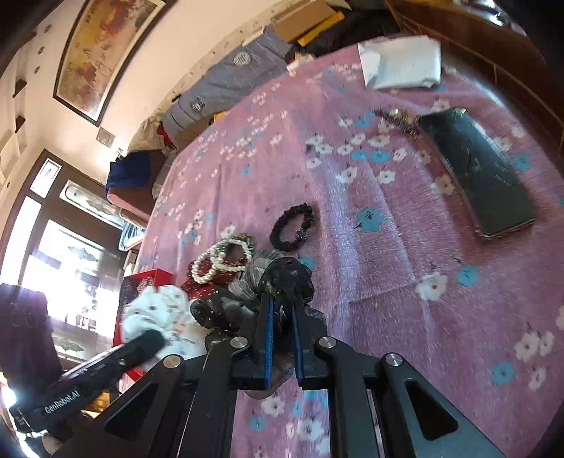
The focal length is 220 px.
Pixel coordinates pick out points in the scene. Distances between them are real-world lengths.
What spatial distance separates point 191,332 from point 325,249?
0.469 ft

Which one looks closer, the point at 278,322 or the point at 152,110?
the point at 278,322

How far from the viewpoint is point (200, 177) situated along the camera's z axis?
48.2 cm

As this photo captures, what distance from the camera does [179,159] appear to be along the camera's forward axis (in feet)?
2.256

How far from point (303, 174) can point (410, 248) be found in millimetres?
166

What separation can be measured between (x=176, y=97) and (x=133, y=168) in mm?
803

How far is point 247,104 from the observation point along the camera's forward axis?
1.686ft

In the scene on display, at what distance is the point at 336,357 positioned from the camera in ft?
0.214

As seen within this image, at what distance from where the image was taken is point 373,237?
0.185 m

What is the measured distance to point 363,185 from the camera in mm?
210

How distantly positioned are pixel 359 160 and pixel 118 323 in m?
0.613

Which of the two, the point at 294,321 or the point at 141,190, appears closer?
the point at 294,321

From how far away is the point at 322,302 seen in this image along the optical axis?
0.624ft

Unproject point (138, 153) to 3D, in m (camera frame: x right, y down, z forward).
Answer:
(-1.300, -0.830, 1.568)

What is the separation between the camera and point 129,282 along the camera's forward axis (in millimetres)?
437

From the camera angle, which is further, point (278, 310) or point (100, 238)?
point (100, 238)

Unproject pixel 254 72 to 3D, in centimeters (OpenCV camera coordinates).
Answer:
(-16.7, -118.1, 114.3)

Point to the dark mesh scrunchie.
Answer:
(285, 278)
